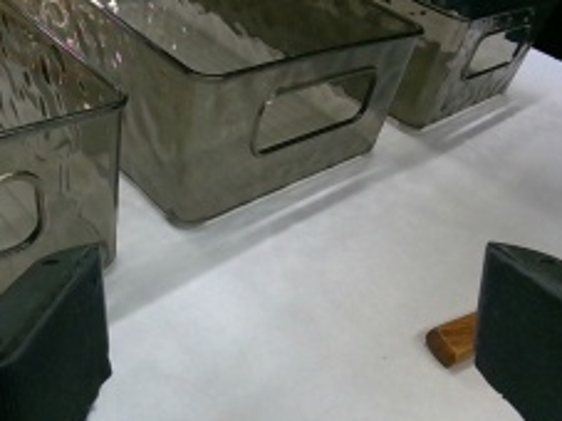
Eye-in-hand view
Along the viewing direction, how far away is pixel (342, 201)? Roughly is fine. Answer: Somewhere near 29 centimetres.
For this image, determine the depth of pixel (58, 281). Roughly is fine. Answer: Pixel (58, 281) sits about 8 centimetres away.
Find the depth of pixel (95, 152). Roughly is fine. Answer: Pixel (95, 152) sits about 17 centimetres away.
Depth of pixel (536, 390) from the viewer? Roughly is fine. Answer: Close to 9 centimetres.
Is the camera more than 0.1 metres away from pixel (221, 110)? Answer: yes
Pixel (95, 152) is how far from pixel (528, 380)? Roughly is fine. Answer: The distance is about 14 centimetres.
